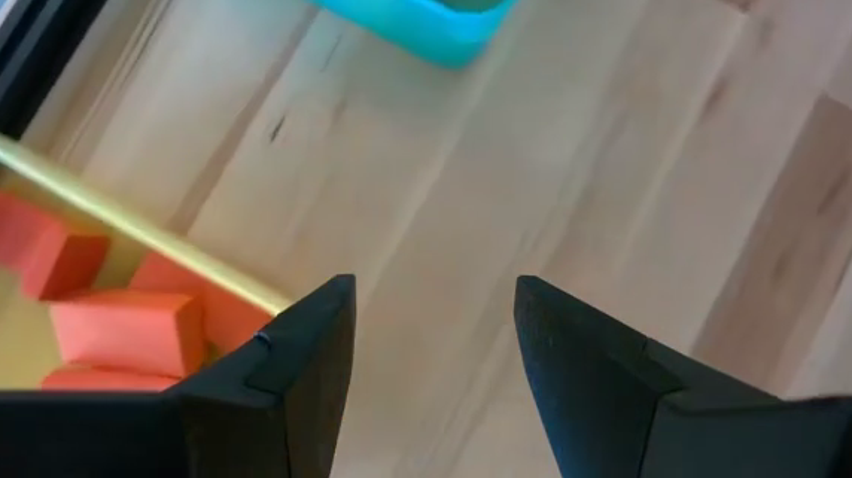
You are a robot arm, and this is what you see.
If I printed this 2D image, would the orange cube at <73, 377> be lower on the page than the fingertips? Yes.
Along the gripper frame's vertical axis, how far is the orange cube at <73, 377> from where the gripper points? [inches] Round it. For the arm to point straight at the orange cube at <73, 377>, its up/down shift in the gripper's own frame is 3 in down.
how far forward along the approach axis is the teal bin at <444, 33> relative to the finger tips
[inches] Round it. Roughly 4 in ahead of the tips.
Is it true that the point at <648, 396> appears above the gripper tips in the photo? No.
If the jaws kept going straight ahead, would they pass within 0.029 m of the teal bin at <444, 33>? no
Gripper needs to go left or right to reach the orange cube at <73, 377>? It's left for the orange cube at <73, 377>.
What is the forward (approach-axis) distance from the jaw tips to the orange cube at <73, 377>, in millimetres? The orange cube at <73, 377> is 64 mm ahead.
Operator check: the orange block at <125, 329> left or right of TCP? left
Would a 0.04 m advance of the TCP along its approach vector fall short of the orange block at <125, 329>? yes
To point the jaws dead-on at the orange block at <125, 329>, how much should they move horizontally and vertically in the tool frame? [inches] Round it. Move 5 in to the left and 2 in down.
